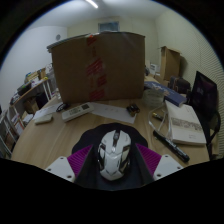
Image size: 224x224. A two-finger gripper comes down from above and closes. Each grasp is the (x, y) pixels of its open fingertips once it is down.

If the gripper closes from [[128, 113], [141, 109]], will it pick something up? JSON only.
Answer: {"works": true}

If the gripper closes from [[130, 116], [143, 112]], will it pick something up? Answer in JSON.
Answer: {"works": false, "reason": "slips"}

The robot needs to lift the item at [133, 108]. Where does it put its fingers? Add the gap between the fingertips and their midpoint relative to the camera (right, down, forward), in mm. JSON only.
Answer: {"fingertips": [[124, 109], [140, 109]], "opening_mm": 63, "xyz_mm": [81, -8, 334]}

